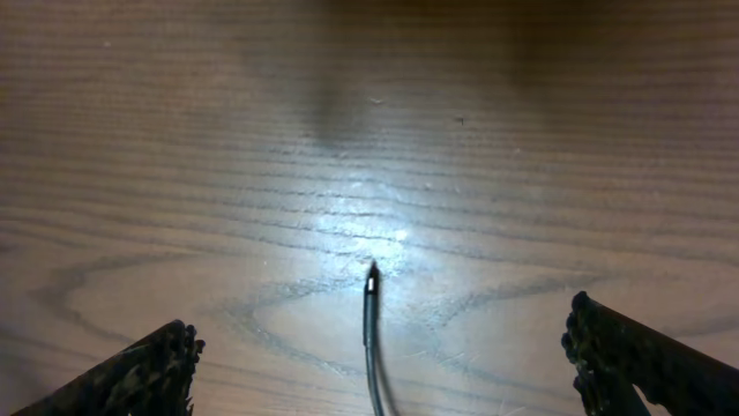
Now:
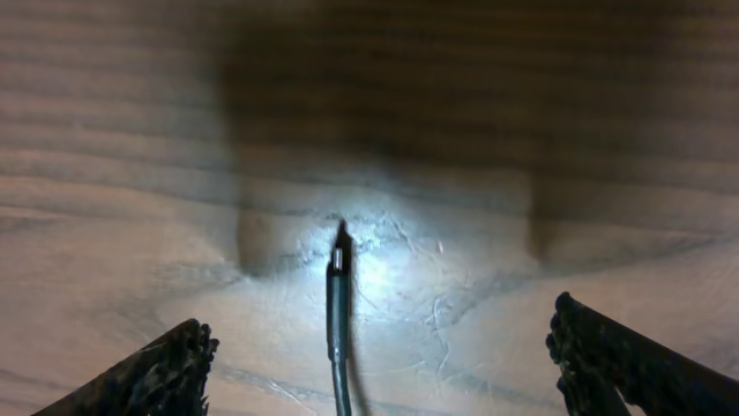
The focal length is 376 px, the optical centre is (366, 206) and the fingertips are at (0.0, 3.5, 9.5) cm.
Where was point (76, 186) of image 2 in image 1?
[213, 236]
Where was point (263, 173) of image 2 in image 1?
[325, 230]
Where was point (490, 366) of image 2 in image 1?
[469, 355]
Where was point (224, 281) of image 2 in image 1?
[298, 294]
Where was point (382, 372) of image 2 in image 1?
[398, 357]
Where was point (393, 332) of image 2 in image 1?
[405, 330]
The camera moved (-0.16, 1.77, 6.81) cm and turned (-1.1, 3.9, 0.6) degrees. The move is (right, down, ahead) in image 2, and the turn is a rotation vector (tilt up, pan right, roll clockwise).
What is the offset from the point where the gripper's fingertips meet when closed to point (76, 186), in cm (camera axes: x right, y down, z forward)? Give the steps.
Same point in image 1: (213, 236)
Lens distortion: small
With the camera's turn undone = (213, 236) rotated by (1.1, -3.9, -0.6) degrees = (183, 231)
Disparity in x = 183 - 76 = 107 px
Pixels from centre = 183 - 366 = -183 px
Depth = (focal length * move right - pixels from centre * move ahead) / disparity = (376 * (-0.16) - (-183) * 6.81) / 107 = (-60.16 - (-1246.23)) / 107 = 1186.07 / 107 = 11.1 cm
Right of the camera = (x - centre x) * depth / focal length = (76 - 366) * 11.1 / 376 = -8.6 cm
Down from the camera = (y - centre y) * depth / focal length = (186 - 206) * 11.1 / 376 = -0.6 cm
Offset = (right, down, depth) - fingertips = (-8.6, -0.6, 11.1) - (0.0, 3.5, 9.5) = (-8.6, -4.1, 1.6) cm
Between the fingers? no
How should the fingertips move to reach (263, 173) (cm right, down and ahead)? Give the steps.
Same point in image 1: (325, 230)
Lens distortion: small
With the camera's turn undone = (325, 230) rotated by (1.1, -3.9, -0.6) degrees = (299, 224)
Disparity in y = 224 - 173 = 51 px
Pixels from centre = 224 - 206 = 18 px
Depth = (focal length * move down - pixels from centre * move ahead) / disparity = (376 * 1.77 - 18 * 6.81) / 51 = (665.52 - 122.58) / 51 = 542.94 / 51 = 10.6 cm
Right of the camera = (x - centre x) * depth / focal length = (263 - 366) * 10.6 / 376 = -2.9 cm
Down from the camera = (y - centre y) * depth / focal length = (173 - 206) * 10.6 / 376 = -0.9 cm
Offset = (right, down, depth) - fingertips = (-2.9, -0.9, 10.6) - (0.0, 3.5, 9.5) = (-2.9, -4.4, 1.1) cm
Between the fingers? no
